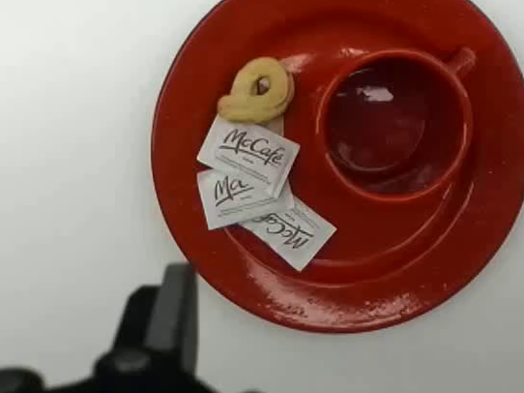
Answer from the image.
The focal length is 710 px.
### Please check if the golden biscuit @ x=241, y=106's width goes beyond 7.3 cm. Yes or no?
No.

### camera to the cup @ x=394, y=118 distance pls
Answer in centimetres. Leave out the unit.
49.6

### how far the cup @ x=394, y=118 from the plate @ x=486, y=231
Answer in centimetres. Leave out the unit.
10.3

